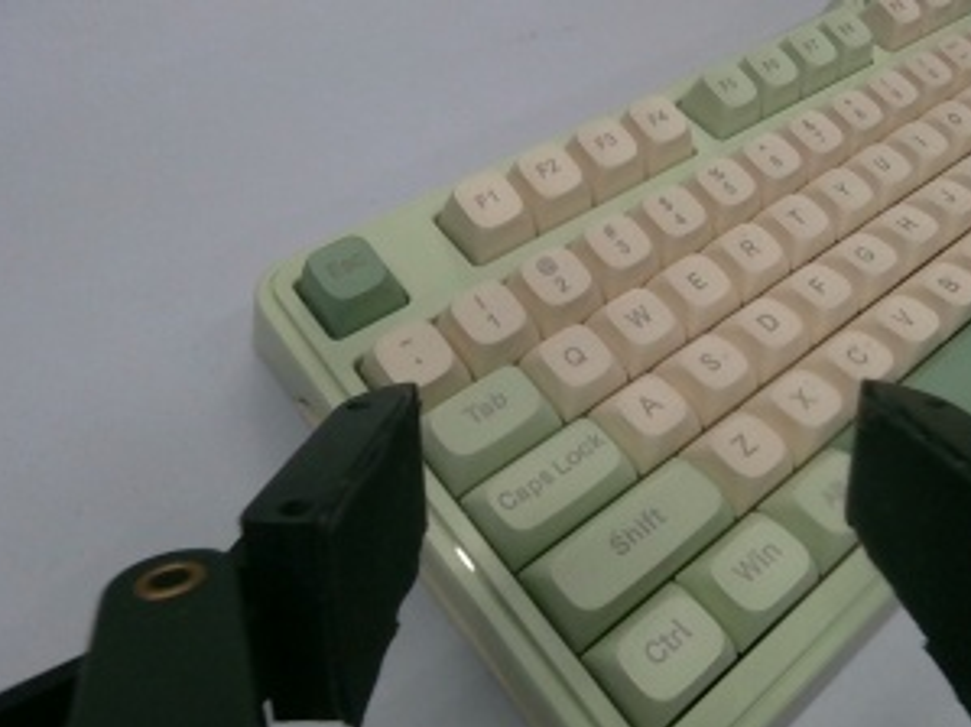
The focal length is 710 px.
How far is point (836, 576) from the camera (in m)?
0.136
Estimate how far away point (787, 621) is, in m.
0.130
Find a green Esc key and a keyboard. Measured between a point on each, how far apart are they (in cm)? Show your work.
Green Esc key: pixel (352, 293), depth ≈ 15.2 cm
Keyboard: pixel (927, 196), depth ≈ 19.4 cm
Difference across the image ≈ 14.9 cm
Depth difference = 19.4 - 15.2 = 4.2 cm
Total distance = √(difference across the image² + depth difference²) = √(14.9² + 4.2²) = 15.5 cm
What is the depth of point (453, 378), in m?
0.147
